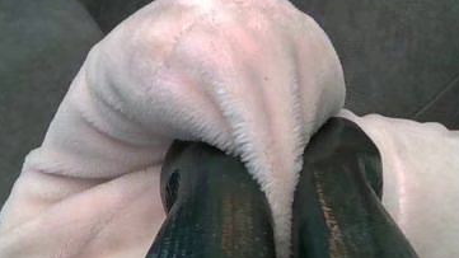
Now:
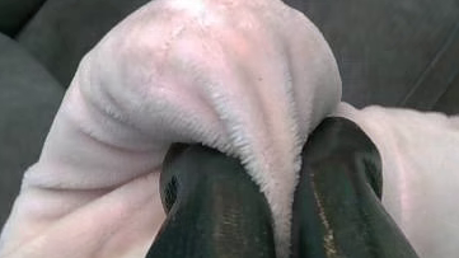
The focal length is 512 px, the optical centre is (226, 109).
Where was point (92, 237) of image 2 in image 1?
moved
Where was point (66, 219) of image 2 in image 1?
moved
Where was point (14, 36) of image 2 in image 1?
out of view
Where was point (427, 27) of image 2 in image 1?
out of view
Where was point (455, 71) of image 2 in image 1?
out of view
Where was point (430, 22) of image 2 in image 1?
out of view
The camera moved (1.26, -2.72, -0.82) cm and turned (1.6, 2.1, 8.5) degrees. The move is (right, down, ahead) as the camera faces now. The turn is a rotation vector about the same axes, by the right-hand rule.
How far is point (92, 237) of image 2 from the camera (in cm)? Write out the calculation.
Same point in image 1: it moved, so can't triangulate
Estimated depth ≈ 11.7 cm
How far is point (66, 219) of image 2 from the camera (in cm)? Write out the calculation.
Same point in image 1: it moved, so can't triangulate
Estimated depth ≈ 12.1 cm
